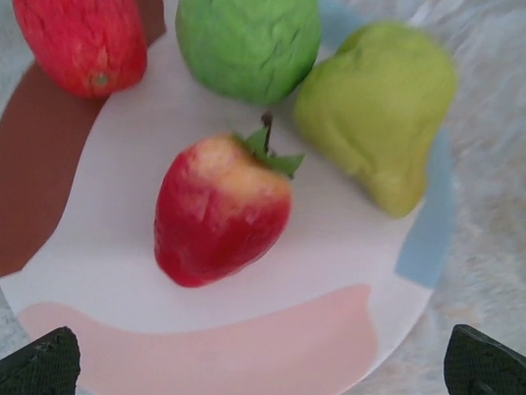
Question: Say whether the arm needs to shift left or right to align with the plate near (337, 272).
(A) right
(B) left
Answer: A

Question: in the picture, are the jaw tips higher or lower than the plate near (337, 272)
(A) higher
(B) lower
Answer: B

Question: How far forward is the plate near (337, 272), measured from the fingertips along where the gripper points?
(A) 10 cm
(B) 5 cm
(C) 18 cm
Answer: A

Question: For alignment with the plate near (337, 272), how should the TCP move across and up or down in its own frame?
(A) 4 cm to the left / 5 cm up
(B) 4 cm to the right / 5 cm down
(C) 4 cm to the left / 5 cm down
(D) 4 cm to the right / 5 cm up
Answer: B

